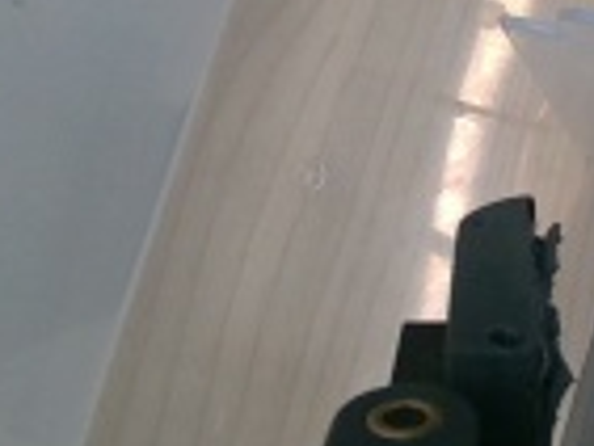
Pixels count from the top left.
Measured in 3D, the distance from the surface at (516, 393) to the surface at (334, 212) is 12cm.
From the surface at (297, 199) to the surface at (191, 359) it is 4cm.
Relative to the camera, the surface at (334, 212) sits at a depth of 19cm.
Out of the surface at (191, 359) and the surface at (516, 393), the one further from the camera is the surface at (191, 359).
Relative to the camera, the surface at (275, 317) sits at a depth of 19cm.
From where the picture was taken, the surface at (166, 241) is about 21cm away.
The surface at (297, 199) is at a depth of 20cm.
